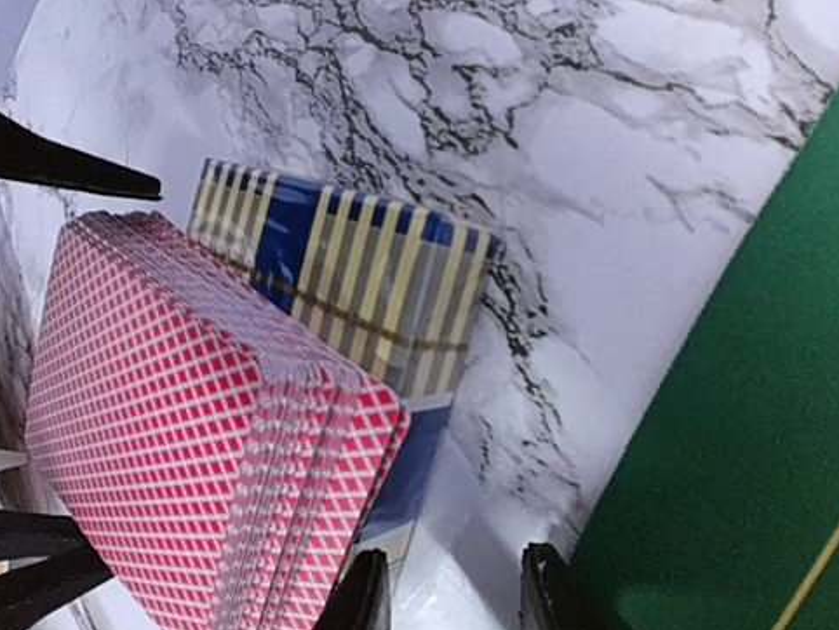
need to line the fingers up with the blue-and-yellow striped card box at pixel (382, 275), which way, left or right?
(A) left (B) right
A
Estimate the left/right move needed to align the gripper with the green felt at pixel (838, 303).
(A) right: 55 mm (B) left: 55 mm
A
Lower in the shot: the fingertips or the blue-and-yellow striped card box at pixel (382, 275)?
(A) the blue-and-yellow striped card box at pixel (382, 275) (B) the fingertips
B
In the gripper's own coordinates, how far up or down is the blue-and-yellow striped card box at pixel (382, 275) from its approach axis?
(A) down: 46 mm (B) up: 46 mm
B
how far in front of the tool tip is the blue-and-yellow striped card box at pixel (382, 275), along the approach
23 mm
